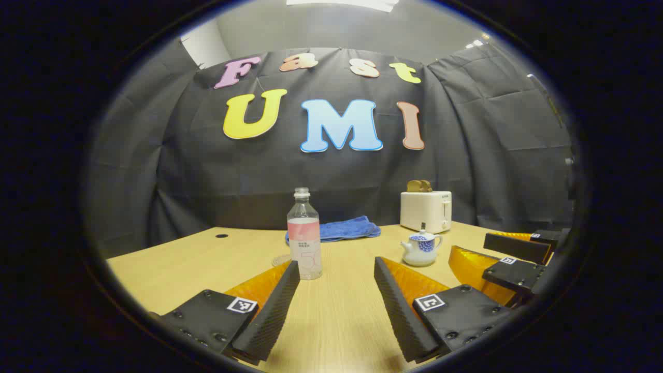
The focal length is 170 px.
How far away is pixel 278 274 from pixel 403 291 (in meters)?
0.09

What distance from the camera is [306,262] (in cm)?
30.3

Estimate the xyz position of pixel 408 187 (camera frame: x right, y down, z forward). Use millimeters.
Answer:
(347, -8, 687)

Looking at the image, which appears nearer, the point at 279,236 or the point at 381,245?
the point at 381,245

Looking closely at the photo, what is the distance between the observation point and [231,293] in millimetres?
73

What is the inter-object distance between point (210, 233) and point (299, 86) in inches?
38.81

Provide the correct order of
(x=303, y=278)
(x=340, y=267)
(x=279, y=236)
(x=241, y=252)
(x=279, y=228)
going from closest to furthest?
(x=303, y=278)
(x=340, y=267)
(x=241, y=252)
(x=279, y=236)
(x=279, y=228)

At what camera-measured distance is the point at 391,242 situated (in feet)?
1.68

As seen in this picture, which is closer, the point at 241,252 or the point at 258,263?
the point at 258,263

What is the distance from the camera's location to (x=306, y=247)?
302 mm

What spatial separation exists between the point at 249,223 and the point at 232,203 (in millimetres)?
142

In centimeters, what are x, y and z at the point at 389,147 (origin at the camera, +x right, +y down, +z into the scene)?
(28.8, -23.7, 76.1)

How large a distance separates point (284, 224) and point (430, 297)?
2.395 ft

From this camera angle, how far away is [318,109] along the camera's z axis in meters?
0.75

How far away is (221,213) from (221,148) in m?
0.39

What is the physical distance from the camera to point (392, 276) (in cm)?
10.4

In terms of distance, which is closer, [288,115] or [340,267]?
[340,267]

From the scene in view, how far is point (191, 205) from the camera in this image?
69.5cm

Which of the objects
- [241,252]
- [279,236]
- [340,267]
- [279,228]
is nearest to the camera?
[340,267]

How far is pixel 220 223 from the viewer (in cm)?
71.1

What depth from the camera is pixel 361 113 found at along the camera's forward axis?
2.483 ft

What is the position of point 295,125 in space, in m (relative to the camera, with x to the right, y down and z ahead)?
(-0.177, -0.354, 0.740)

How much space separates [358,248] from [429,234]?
22.9cm
